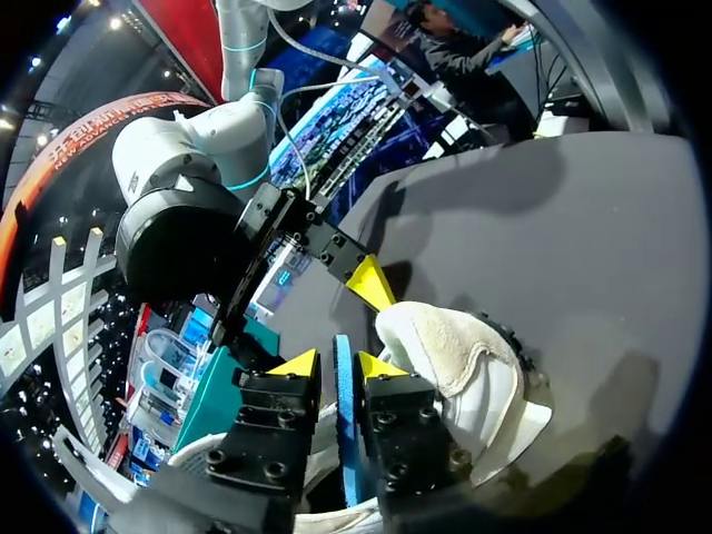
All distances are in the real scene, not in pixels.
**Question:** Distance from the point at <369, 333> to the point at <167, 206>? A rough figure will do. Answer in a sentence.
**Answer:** That's roughly 27 cm.

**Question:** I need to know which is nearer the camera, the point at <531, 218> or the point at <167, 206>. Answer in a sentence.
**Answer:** The point at <167, 206> is closer.

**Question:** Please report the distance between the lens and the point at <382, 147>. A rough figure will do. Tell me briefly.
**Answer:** Maybe 220 cm.

